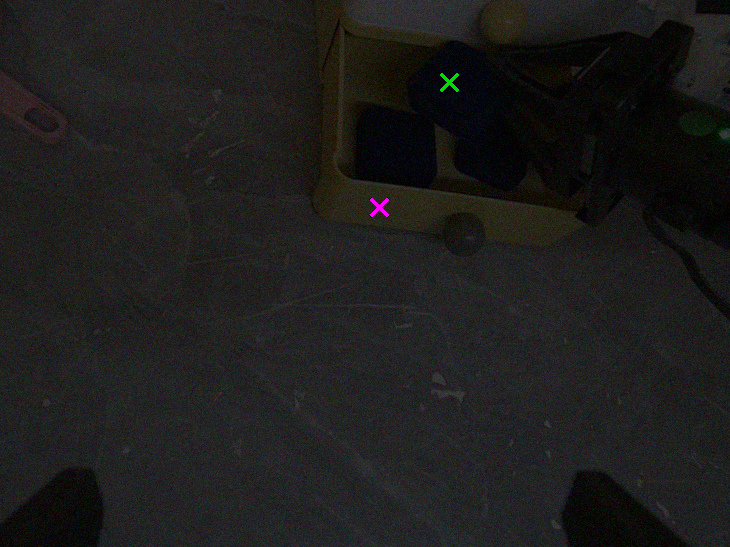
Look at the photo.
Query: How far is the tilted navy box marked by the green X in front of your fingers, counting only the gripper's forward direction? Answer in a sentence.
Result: Only counting the approach direction, the tilted navy box marked by the green X is forward of the fingertip plane by 289 millimetres.
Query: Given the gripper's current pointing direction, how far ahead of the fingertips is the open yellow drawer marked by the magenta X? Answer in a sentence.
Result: Depth-wise, along the approach, the open yellow drawer marked by the magenta X lies in front of the fingers by 246 millimetres.
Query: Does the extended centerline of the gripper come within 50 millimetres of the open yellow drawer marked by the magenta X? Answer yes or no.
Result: no
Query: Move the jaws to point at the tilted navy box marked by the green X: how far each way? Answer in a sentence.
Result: The planar move that aligns the end effector with the tilted navy box marked by the green X is 87 millimetres right and 7 millimetres up.
